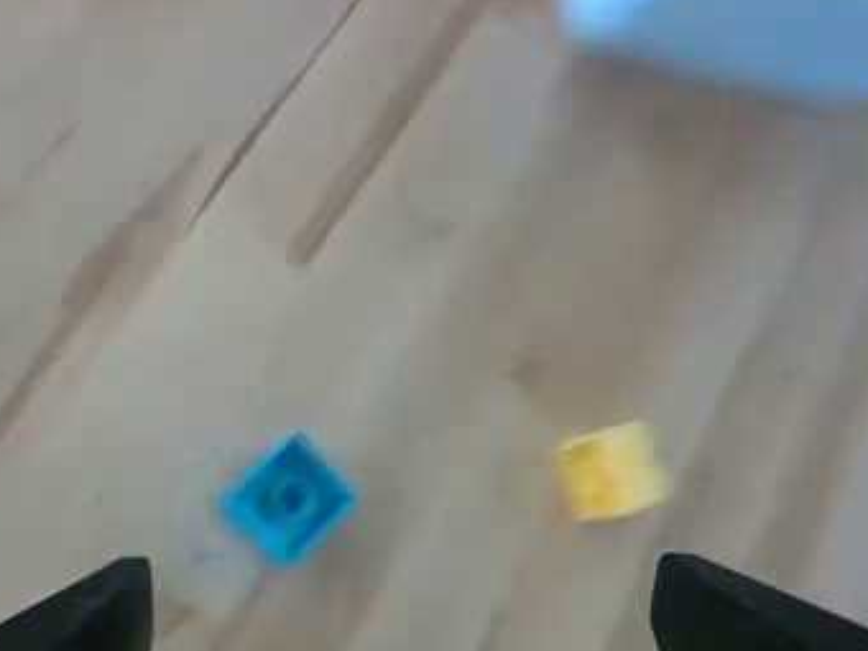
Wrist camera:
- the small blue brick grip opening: 0.036 m
